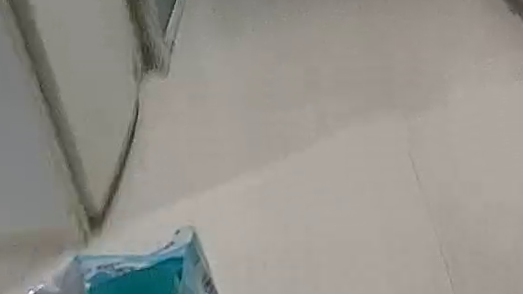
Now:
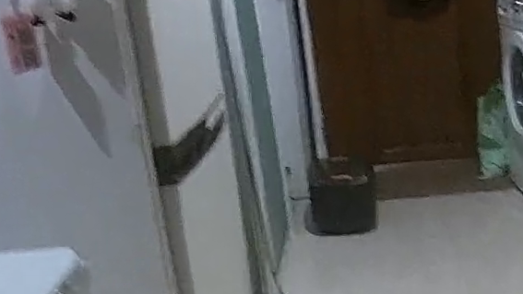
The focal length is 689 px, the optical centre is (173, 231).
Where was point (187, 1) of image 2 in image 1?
out of view
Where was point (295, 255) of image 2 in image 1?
[190, 11]
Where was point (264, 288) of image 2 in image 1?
[148, 42]
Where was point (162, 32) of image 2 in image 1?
out of view
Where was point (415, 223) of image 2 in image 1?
out of view
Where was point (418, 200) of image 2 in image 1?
out of view
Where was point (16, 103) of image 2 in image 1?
out of view
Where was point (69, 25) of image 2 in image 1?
out of view
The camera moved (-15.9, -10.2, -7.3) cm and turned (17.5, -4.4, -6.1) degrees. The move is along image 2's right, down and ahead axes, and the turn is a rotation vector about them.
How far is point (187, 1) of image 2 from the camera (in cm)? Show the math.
Match in image 1: out of view, so can't triangulate
Estimated depth ≈ 133.9 cm
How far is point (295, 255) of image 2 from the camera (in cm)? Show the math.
Match in image 1: (190, 11)
Lens distortion: too large to triangulate
Estimated depth ≈ 243.2 cm
